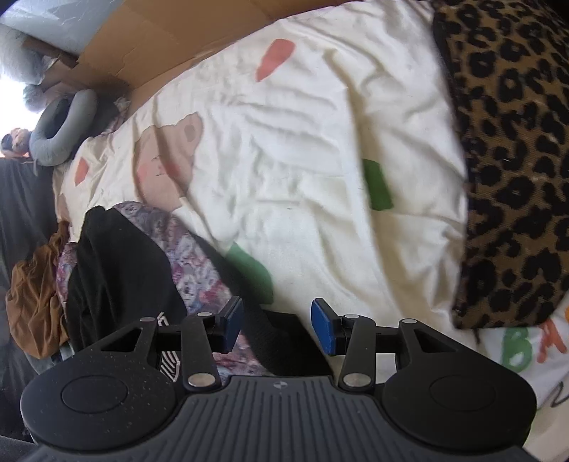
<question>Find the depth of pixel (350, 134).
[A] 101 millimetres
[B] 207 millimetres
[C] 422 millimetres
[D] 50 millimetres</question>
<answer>[B]</answer>
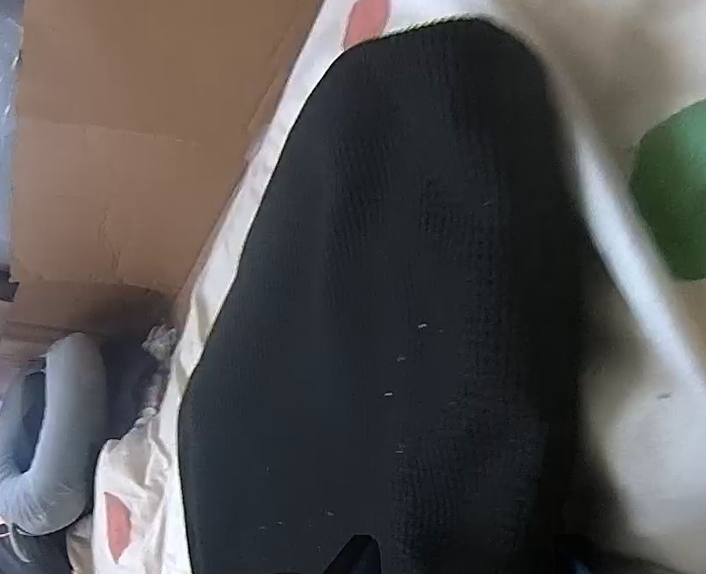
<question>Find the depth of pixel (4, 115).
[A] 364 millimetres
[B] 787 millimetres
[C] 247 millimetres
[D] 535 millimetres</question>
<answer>[D]</answer>
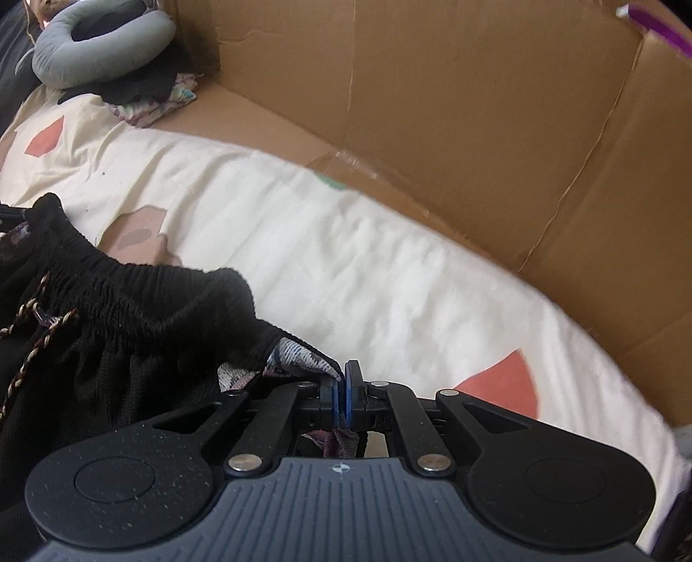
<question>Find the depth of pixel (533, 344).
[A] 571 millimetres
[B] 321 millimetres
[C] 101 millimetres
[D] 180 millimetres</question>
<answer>[D]</answer>
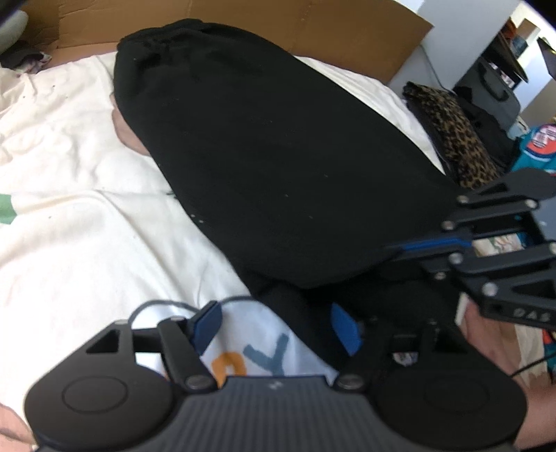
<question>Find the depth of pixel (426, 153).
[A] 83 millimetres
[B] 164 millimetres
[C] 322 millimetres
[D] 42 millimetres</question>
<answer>[C]</answer>
